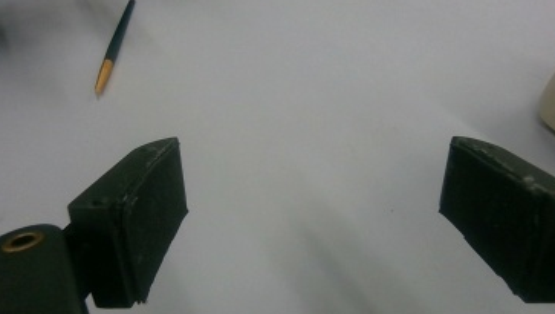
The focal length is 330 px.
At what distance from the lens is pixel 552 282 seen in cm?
6.9

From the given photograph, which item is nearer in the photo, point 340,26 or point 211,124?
point 211,124

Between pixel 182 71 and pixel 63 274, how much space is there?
0.234m

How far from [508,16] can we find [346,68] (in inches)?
5.86

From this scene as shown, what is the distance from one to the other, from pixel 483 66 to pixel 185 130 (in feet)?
0.698

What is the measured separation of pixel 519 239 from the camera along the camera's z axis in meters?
0.071

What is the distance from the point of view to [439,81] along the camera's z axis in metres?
0.225

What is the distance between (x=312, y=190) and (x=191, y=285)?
78 mm

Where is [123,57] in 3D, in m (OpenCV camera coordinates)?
(-0.134, -0.087, 0.295)

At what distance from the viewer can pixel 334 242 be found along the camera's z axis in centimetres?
16.2

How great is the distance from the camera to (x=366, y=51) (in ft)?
0.841

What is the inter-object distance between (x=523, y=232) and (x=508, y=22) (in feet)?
0.869

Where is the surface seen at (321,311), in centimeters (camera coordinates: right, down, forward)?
(1.9, 6.8, 14.2)

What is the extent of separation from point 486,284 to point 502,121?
105 millimetres

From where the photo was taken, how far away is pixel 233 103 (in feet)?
0.780

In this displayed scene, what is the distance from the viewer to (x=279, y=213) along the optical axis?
17.7cm

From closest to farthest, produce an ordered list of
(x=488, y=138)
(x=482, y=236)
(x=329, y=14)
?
(x=482, y=236), (x=488, y=138), (x=329, y=14)

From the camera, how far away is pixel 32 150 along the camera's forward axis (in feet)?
0.777

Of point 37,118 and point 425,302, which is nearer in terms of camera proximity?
point 425,302

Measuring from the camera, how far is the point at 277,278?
6.10 inches

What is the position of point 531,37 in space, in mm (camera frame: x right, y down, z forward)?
(192, -90, 245)

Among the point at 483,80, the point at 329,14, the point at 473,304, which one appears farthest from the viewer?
the point at 329,14

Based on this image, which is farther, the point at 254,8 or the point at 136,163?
the point at 254,8
